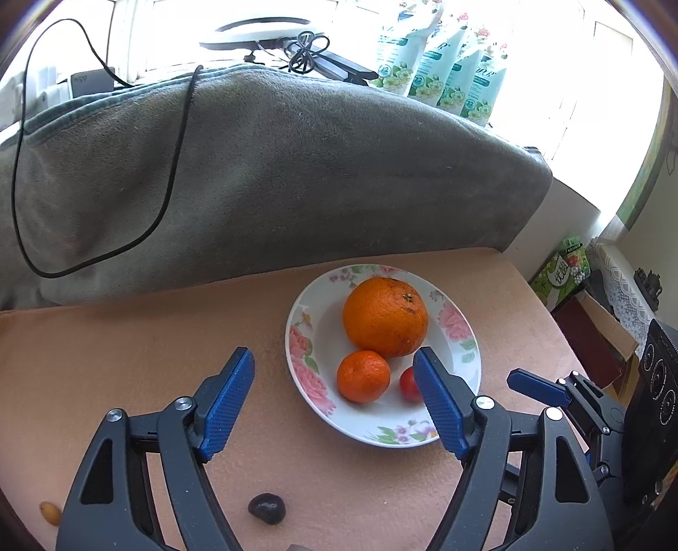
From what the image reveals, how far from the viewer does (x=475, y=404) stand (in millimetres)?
70

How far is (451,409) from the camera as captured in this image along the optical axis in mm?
72

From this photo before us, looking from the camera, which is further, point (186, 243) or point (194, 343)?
point (194, 343)

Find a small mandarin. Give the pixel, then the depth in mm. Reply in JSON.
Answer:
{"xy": [363, 375], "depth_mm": 181}

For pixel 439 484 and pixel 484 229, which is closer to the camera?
pixel 439 484

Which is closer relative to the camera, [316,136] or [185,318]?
[316,136]

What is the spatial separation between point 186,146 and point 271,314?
161 mm

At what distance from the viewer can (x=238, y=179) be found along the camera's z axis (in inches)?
6.35

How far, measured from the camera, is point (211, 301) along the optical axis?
8.92 inches

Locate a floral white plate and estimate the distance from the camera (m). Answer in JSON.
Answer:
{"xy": [465, 364], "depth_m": 0.214}

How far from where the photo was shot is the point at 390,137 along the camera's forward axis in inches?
7.20

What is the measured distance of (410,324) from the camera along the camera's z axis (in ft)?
0.646

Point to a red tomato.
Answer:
(408, 383)

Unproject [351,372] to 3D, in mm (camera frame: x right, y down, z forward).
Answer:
(13, 67, 184)

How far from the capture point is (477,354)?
216 mm

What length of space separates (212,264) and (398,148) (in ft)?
0.609

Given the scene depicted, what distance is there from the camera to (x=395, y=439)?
0.157 m

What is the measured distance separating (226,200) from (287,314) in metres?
0.118

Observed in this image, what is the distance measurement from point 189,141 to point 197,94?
0.034m

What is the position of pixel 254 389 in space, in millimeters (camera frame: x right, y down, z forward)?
(-63, 86, 189)
